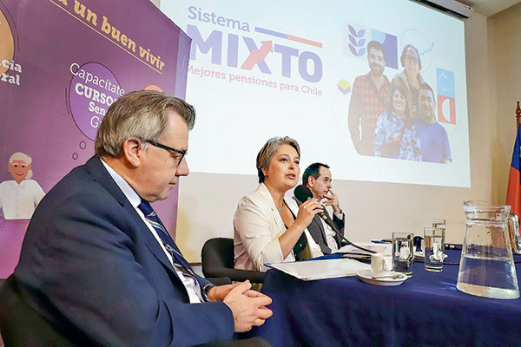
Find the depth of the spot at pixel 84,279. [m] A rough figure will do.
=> Along the camera's viewing axis, the spot at pixel 84,279 is 0.81 metres out.
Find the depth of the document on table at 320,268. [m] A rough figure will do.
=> Along the camera's viewing axis, the document on table at 320,268 is 1.19 metres out.
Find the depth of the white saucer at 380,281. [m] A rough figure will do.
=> Along the camera's viewing axis, the white saucer at 380,281 is 1.01 metres out.
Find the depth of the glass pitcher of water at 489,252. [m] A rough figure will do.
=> Along the camera's viewing axis, the glass pitcher of water at 489,252 is 0.92 metres out.
